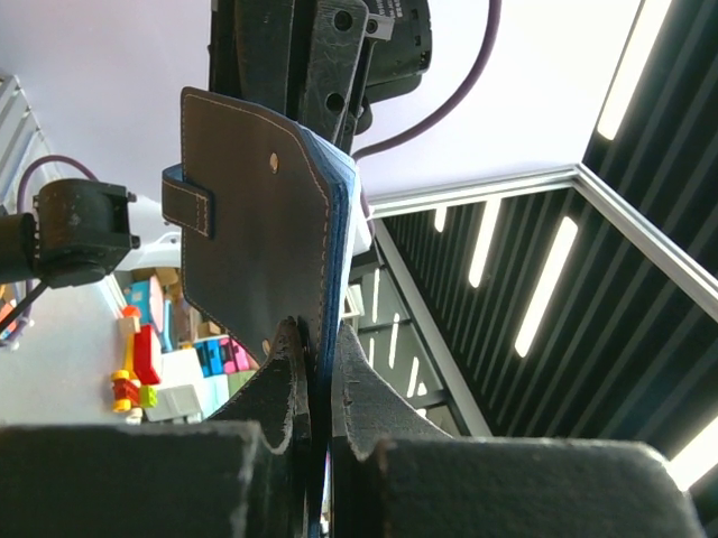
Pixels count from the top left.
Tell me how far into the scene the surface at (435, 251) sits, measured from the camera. 4.31 m
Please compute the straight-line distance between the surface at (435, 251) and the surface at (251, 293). 4.22 m
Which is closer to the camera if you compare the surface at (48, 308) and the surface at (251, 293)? the surface at (251, 293)
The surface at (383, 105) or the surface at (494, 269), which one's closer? the surface at (383, 105)
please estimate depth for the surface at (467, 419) 3.69 m
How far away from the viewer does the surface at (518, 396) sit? 3.70 m
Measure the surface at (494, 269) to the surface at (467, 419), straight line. 1.15 m
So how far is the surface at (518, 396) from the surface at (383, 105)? 3.38 m
